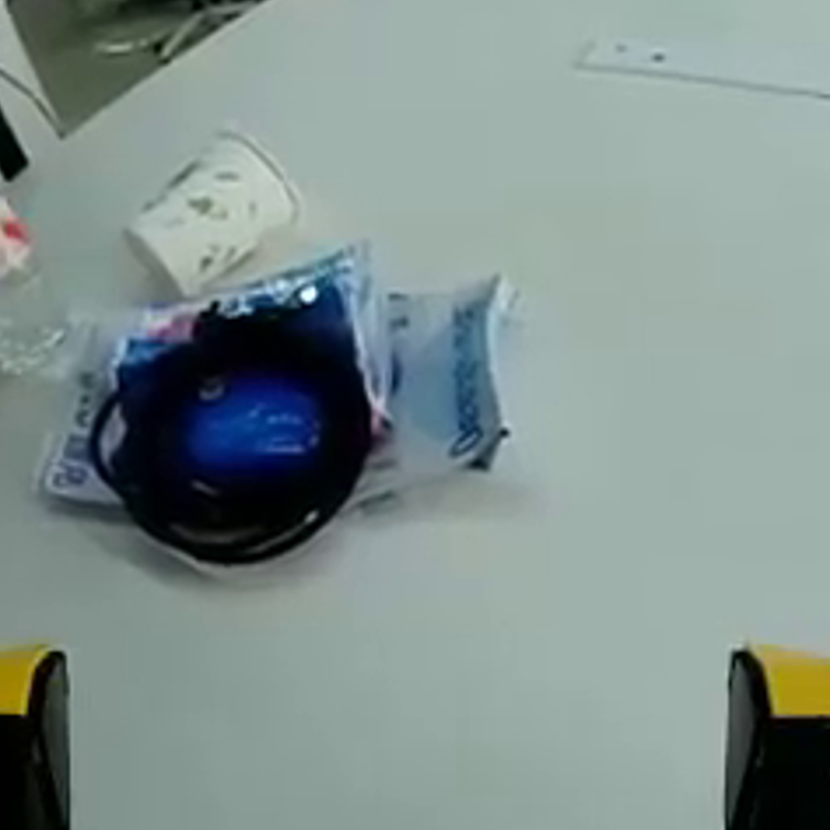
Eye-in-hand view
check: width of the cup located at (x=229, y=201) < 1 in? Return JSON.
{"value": false}
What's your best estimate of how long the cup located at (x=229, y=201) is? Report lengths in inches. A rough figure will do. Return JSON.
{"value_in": 3}
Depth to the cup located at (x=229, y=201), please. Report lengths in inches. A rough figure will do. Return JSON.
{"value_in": 15}
